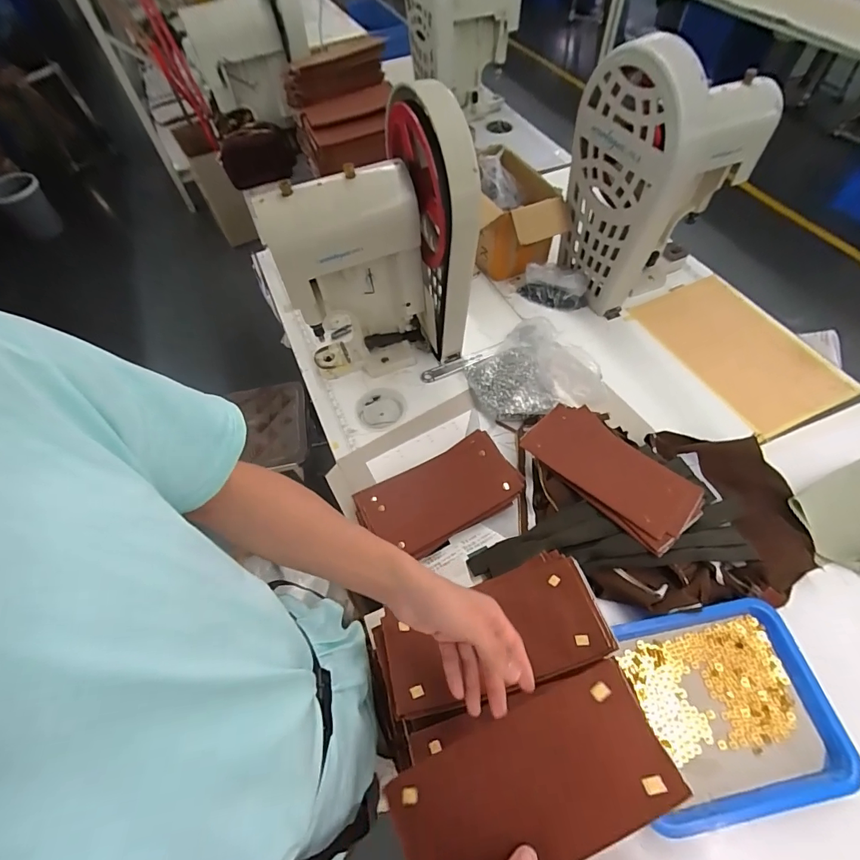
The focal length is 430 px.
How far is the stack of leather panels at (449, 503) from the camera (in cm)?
75.1
